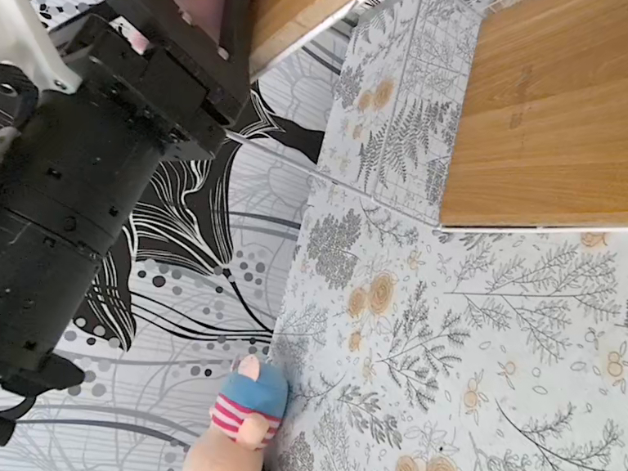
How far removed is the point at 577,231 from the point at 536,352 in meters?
0.083

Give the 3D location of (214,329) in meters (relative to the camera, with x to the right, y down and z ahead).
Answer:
(-0.134, 0.118, 0.769)

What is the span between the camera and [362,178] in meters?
0.639

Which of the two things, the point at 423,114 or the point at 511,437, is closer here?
the point at 511,437

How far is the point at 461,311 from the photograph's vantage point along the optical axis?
1.471 ft

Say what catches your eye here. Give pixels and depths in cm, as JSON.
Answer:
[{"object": "small plush doll", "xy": [238, 459], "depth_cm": 59.9}]

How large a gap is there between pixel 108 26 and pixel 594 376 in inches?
12.71

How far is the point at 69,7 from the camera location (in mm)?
669

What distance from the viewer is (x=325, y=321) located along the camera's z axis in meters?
0.628

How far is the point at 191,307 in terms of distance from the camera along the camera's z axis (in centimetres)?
75.3

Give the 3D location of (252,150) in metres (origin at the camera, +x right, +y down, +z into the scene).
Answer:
(-0.086, -0.115, 0.781)

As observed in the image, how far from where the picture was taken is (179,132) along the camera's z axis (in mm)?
242

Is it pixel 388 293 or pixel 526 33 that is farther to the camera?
pixel 388 293

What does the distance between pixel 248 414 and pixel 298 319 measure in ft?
0.414

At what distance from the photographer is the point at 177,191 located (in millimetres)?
737

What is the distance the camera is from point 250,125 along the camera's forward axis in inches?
30.64

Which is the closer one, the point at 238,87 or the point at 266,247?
the point at 238,87

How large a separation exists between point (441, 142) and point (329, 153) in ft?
0.740
